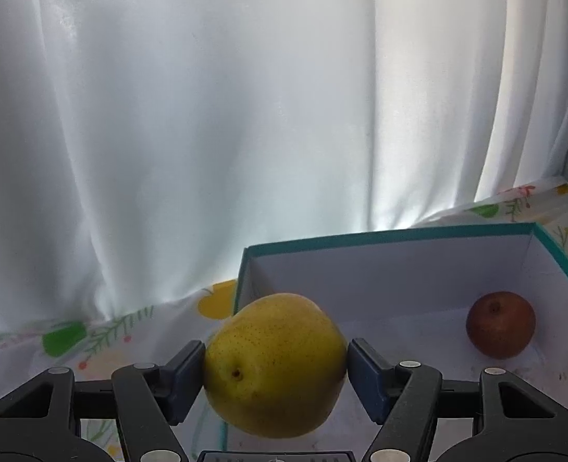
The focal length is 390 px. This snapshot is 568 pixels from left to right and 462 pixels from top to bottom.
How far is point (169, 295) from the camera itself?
0.434 metres

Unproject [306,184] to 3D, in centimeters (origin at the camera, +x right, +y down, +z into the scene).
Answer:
(2.4, -5.0, 41.7)

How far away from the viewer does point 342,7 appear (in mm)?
310

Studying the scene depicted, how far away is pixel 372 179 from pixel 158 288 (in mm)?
276

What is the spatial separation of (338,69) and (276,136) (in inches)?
3.52

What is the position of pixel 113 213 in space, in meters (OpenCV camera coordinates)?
(-0.160, -0.018, 0.341)

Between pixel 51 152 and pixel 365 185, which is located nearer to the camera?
pixel 51 152

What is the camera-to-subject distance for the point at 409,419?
0.072 m

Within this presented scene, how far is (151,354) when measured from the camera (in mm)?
375

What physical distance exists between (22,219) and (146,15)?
0.219 meters

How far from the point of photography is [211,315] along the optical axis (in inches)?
16.34

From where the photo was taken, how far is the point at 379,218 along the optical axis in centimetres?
48.4

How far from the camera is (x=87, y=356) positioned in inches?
14.84

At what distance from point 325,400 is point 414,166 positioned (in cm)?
38.4

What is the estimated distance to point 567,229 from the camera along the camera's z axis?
0.452 meters

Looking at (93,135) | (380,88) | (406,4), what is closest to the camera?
(93,135)

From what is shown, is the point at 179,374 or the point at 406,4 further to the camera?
the point at 406,4

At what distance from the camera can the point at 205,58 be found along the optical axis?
0.991ft

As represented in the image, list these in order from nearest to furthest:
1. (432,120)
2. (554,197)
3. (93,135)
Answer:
1. (93,135)
2. (432,120)
3. (554,197)

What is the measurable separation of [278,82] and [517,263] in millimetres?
294

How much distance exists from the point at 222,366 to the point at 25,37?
0.296 m

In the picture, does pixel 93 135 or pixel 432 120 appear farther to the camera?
pixel 432 120

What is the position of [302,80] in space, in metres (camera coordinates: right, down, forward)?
(0.018, -0.141, 0.345)
